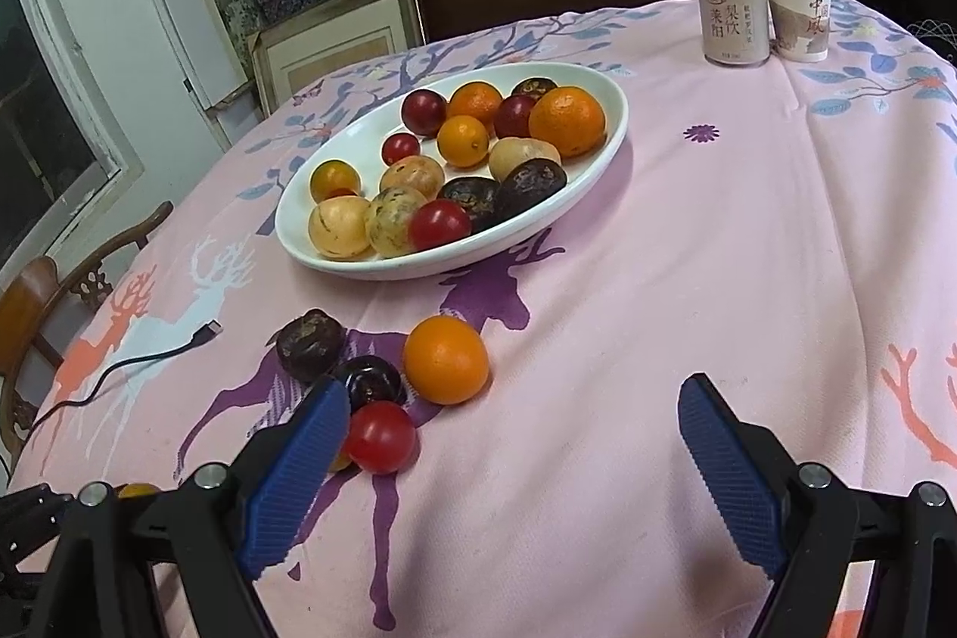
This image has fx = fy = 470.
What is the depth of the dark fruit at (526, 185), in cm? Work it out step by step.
Physical size ≈ 3.7 cm
Edges: (495, 205), (559, 165)
Size in pixels = sqrt((559 - 495)^2 + (205 - 165)^2) = 75 px
Distance = focal length * physical size / size in pixels = 470 * 3.7 / 75 = 23.2 cm
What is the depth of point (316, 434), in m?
0.093
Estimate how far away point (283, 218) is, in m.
0.293
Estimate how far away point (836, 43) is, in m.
0.355
